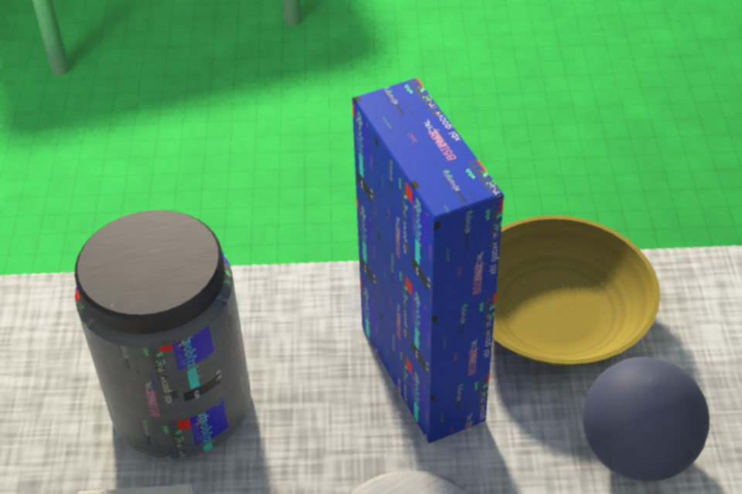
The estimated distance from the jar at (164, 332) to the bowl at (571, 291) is 0.273 m.
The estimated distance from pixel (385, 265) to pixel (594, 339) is 0.156 m.
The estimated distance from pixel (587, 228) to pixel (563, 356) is 0.091 m.
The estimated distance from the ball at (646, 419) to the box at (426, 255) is 0.149 m.
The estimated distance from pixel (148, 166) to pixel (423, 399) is 1.194 m.
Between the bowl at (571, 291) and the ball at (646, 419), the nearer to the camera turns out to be the ball.
